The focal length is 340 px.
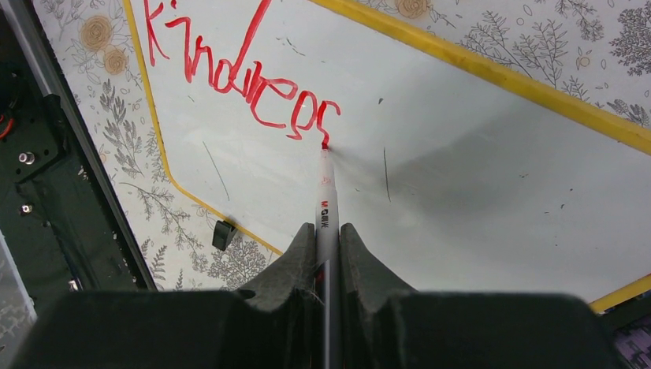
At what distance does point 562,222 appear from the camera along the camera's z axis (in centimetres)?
14.7

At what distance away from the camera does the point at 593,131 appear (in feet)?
0.394

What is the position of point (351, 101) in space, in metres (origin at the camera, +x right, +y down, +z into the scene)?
(0.012, -0.040, 0.163)

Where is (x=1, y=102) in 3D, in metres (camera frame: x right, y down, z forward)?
(-0.339, -0.085, 0.360)

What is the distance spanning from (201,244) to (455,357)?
0.335 metres

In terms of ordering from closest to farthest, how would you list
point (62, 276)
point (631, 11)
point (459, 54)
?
point (459, 54) → point (631, 11) → point (62, 276)

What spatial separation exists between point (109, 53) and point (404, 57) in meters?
0.358

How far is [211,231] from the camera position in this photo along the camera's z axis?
33.2 centimetres

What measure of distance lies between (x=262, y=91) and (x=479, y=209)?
0.419 ft

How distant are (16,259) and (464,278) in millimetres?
450

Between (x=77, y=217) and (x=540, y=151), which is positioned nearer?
(x=540, y=151)

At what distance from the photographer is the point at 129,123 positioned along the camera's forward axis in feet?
1.167

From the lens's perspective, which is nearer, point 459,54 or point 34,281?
point 459,54

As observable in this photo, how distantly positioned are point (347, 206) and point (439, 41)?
0.108 m

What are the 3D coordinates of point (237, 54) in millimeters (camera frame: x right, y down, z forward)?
(-46, -69, 180)

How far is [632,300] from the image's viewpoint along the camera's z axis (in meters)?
0.220

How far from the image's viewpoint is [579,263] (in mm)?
153

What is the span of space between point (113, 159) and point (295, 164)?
0.252 metres

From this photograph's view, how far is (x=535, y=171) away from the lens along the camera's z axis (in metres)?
0.140

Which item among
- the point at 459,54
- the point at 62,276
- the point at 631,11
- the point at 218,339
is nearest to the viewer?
the point at 218,339

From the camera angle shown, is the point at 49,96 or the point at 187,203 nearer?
the point at 187,203

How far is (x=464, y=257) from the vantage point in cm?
18.5

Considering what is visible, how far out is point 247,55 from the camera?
0.582ft
